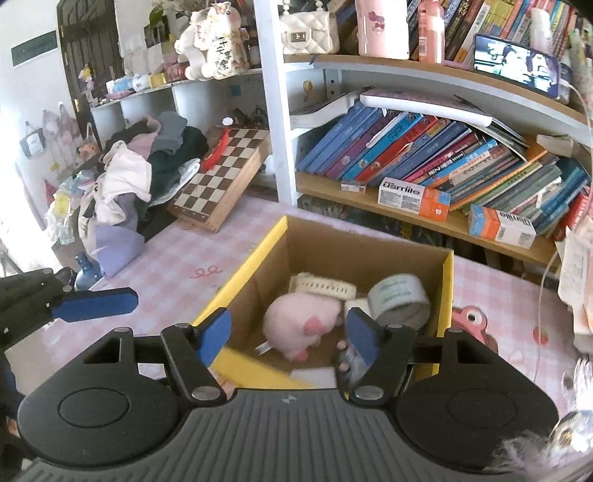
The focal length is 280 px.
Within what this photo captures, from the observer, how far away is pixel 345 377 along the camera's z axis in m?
0.278

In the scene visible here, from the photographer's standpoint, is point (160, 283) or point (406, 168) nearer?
point (160, 283)

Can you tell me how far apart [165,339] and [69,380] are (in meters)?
0.037

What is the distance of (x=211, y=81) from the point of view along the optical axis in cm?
78.3

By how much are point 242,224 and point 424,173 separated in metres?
0.397

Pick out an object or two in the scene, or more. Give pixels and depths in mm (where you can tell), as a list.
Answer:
- pink checked tablecloth (178, 255): 528 mm
- crowded bookshelf (425, 156): 475 mm
- small white block (359, 303)
- folded chessboard (222, 178): 580 mm
- white watch (323, 287): 343 mm
- pink plush toy (302, 324): 300 mm

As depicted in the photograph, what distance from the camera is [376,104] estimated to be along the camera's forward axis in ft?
1.199

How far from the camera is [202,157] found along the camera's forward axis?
0.650 m

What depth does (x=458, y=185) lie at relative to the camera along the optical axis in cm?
47.0

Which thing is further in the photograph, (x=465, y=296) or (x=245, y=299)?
(x=465, y=296)

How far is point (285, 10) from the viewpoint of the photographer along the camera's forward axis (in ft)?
1.250

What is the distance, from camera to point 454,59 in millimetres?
322

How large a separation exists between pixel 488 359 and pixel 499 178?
0.508 meters

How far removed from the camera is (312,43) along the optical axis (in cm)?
39.3

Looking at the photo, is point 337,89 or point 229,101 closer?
point 337,89

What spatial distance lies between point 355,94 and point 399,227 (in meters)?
0.322

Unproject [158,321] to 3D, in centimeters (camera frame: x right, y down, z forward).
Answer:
(-21.0, 12.1, 40.3)

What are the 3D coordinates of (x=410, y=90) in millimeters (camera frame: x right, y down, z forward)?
(287, -365, 527)
